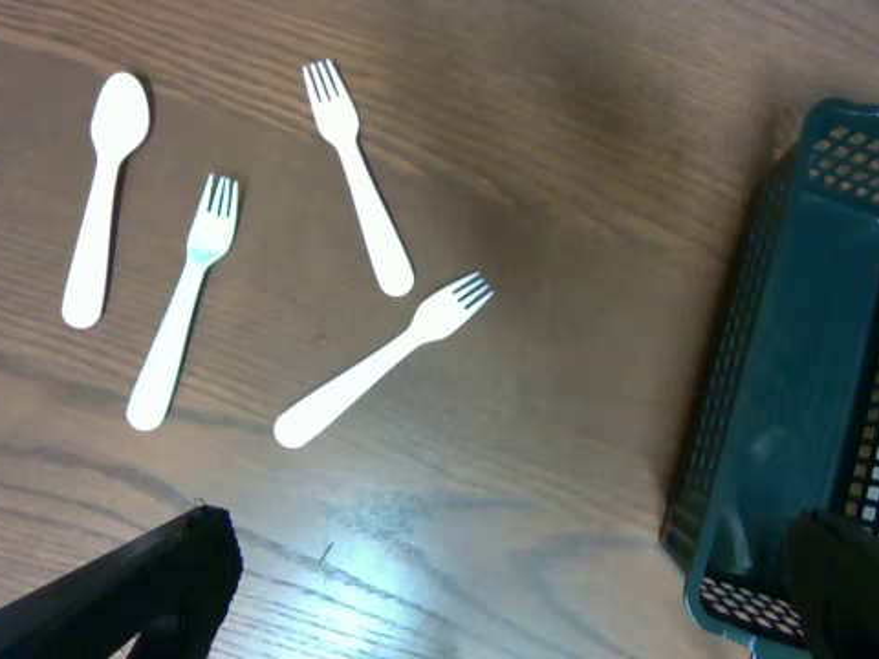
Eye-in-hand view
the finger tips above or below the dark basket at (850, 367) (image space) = below
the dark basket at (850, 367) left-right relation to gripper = right
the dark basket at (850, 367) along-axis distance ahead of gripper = 27.8 cm
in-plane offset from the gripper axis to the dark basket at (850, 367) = 23.3 cm right, then 12.6 cm down
